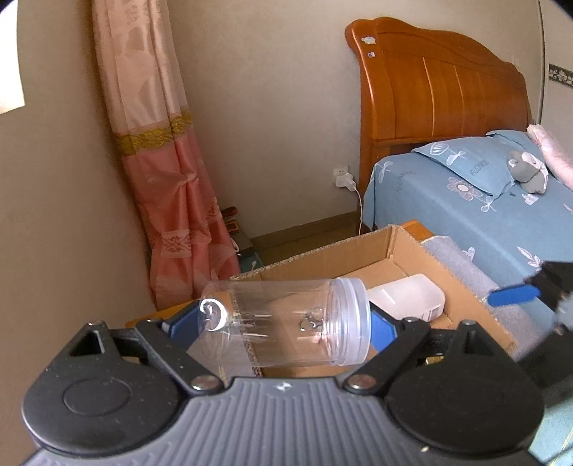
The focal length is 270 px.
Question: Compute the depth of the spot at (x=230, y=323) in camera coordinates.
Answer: I'd estimate 0.122 metres.

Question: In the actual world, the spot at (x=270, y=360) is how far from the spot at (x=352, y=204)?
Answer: Around 1.342 metres.

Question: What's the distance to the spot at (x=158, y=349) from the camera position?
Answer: Close to 0.073 metres.

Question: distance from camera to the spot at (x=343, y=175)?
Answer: Approximately 1.239 metres.

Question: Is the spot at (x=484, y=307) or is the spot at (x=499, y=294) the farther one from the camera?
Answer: The spot at (x=484, y=307) sits farther back.

